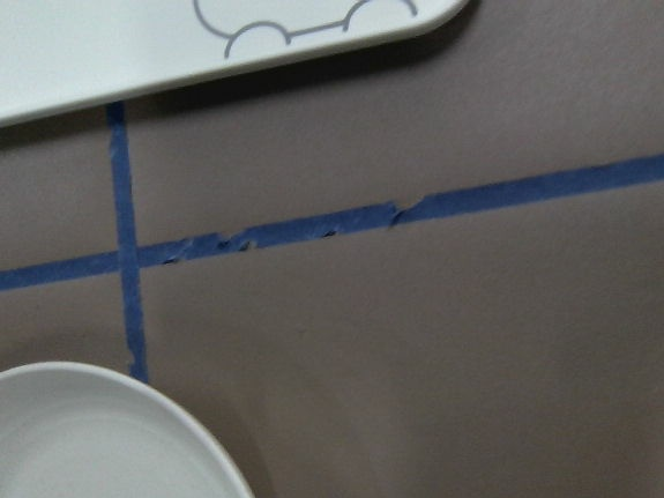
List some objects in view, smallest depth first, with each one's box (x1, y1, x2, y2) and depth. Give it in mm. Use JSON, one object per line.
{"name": "blue tape", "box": [139, 203, 397, 268], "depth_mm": 219}
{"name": "blue tape", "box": [106, 102, 148, 382], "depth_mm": 246}
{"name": "blue tape", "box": [0, 252, 119, 291], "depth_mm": 247}
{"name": "white tray", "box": [0, 0, 467, 125], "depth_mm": 253}

